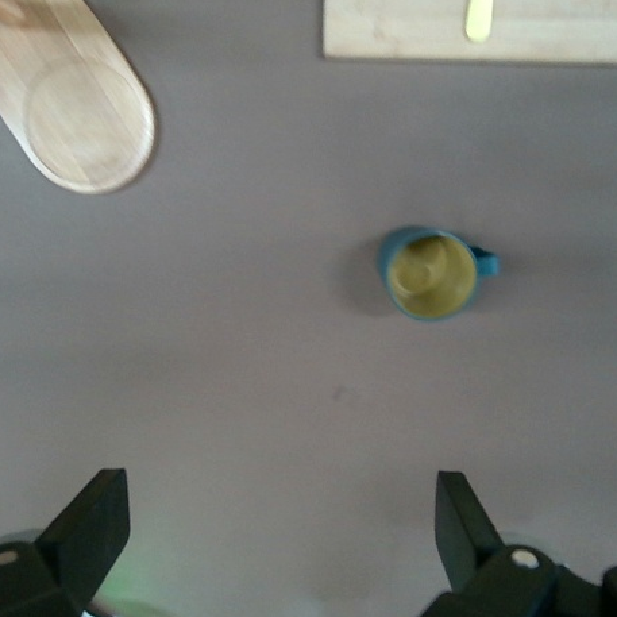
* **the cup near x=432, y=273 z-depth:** 0.549 m.
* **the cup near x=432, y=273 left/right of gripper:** Right.
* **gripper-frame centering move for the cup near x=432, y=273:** Right 0.133 m, then up 0.059 m.
